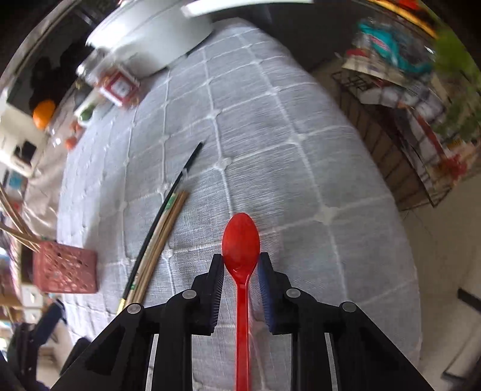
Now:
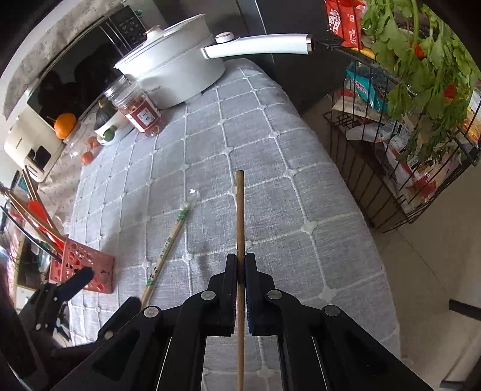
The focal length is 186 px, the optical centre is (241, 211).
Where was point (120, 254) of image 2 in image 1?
[101, 249]
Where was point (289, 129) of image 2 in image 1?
[293, 84]
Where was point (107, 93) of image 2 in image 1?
[79, 71]
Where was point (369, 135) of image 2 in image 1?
[388, 99]
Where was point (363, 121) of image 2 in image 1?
[380, 83]
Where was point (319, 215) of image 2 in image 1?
[340, 199]
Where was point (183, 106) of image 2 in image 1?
[165, 72]
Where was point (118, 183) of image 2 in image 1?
[97, 166]
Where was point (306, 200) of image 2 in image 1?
[322, 176]
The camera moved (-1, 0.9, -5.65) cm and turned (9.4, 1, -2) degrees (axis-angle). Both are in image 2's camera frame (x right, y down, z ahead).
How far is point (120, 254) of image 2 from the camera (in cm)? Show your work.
In image 1: (101, 249)
Lens distortion: too large to triangulate
Depth ≈ 24.5 cm
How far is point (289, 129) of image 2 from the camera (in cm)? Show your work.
In image 1: (293, 84)
Lens distortion: too large to triangulate
Depth ≈ 23.6 cm
